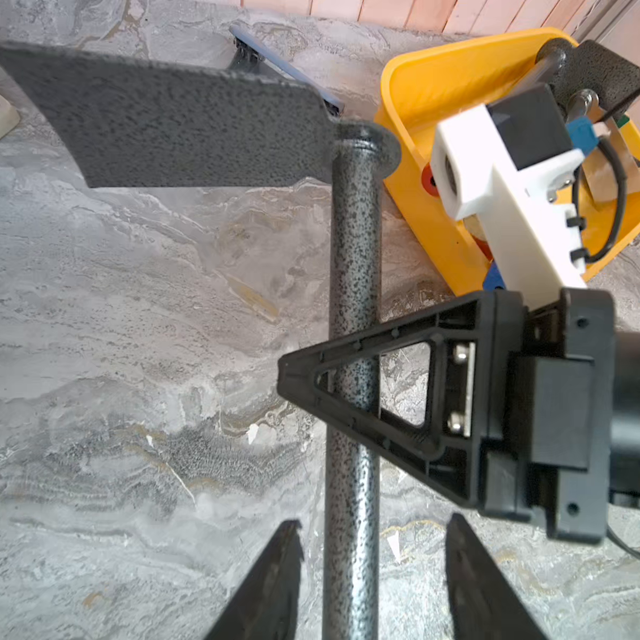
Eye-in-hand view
**Question:** What's the planar correction from the current tool axis to the storage box at (x=423, y=83)?
**Answer:** 1.9 in to the right, 5.0 in up.

